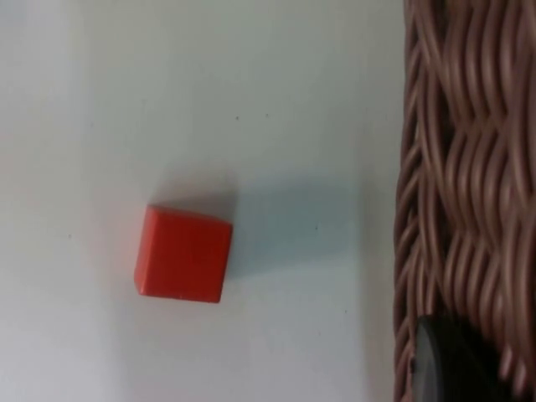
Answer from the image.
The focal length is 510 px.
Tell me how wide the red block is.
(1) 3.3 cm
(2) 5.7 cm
1
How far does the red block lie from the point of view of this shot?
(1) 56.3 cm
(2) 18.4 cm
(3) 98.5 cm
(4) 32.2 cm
2
